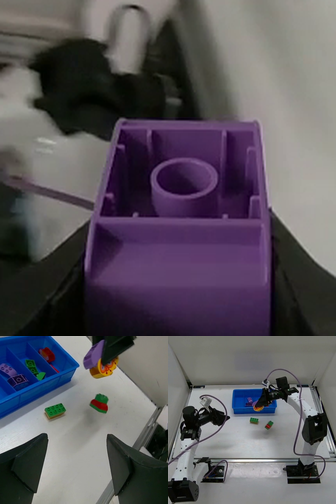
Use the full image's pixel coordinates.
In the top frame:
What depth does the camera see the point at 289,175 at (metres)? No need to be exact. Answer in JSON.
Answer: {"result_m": 0.49}
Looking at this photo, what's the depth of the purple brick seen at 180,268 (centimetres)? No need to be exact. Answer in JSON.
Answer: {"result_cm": 10}
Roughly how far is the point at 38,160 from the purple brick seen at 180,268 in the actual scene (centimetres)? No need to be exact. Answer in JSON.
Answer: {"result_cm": 106}
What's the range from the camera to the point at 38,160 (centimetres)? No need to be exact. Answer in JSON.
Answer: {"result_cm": 114}
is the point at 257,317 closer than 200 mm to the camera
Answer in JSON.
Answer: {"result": true}
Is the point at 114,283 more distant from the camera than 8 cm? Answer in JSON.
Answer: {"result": true}
